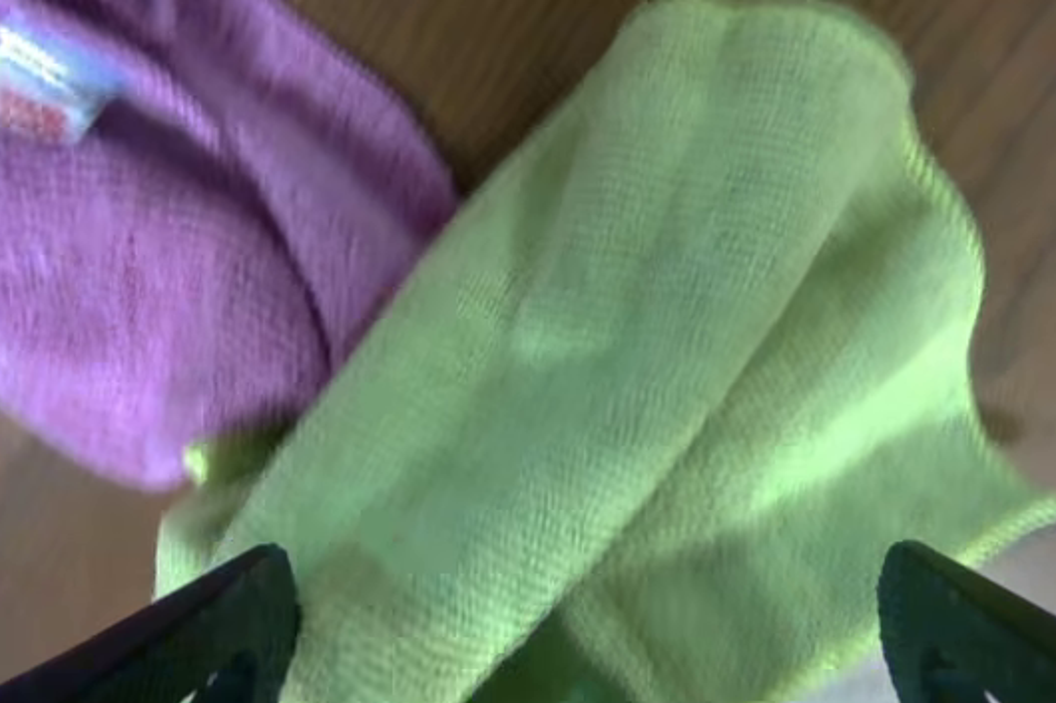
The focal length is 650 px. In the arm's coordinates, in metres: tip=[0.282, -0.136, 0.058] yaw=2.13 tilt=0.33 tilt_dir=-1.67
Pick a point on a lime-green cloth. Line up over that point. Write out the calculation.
Lime-green cloth: pixel (642, 359)
Where the gripper would land: (599, 545)
Gap right in the picture ~ 0.004 m
Gap up in the picture ~ 0.029 m
Picture right, in the arm's axes = (cos(yaw), sin(yaw)) = (cos(2.13), sin(2.13)) = (-0.531, 0.848)
Picture up, in the arm's axes = (-sin(yaw), cos(yaw)) = (-0.848, -0.531)
Move = gap right * picture right + gap up * picture up = 0.004 * (-0.531, 0.848) + 0.029 * (-0.848, -0.531) = (-0.027, -0.012) m
Target = tip + move = (0.282, -0.136) + (-0.027, -0.012) = (0.255, -0.148) m
Length of the move = sqrt((-0.027)**2 + (-0.012)**2) = 0.030 m
Lined up before the move (within 0.02 m)? 0.030 >= 0.02, so no
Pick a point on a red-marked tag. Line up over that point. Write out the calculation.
Red-marked tag: pixel (30, 80)
Where the gripper would land: (599, 545)
Gap right in the picture ~ -0.124 m
Gap up in the picture ~ 0.080 m
Picture right, in the arm's axes = (cos(yaw), sin(yaw)) = (cos(2.13), sin(2.13)) = (-0.531, 0.848)
Picture up, in the arm's axes = (-sin(yaw), cos(yaw)) = (-0.848, -0.531)
Move = gap right * picture right + gap up * picture up = -0.124 * (-0.531, 0.848) + 0.080 * (-0.848, -0.531) = (-0.002, -0.148) m
Target = tip + move = (0.282, -0.136) + (-0.002, -0.148) = (0.280, -0.284) m
Length of the move = sqrt((-0.002)**2 + (-0.148)**2) = 0.148 m
Lined up before the move (within 0.02 m)? 0.148 >= 0.02, so no
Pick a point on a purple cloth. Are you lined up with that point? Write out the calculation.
Purple cloth: pixel (126, 237)
Where the gripper would land: (599, 545)
Gap right in the picture ~ -0.108 m
Gap up in the picture ~ 0.048 m
Picture right, in the arm's axes = (cos(yaw), sin(yaw)) = (cos(2.13), sin(2.13)) = (-0.531, 0.848)
Picture up, in the arm's axes = (-sin(yaw), cos(yaw)) = (-0.848, -0.531)
Move = gap right * picture right + gap up * picture up = -0.108 * (-0.531, 0.848) + 0.048 * (-0.848, -0.531) = (0.017, -0.117) m
Target = tip + move = (0.282, -0.136) + (0.017, -0.117) = (0.299, -0.253) m
Length of the move = sqrt(0.017**2 + (-0.117)**2) = 0.118 m
Lined up (within 0.02 m)? 0.118 >= 0.02, so no
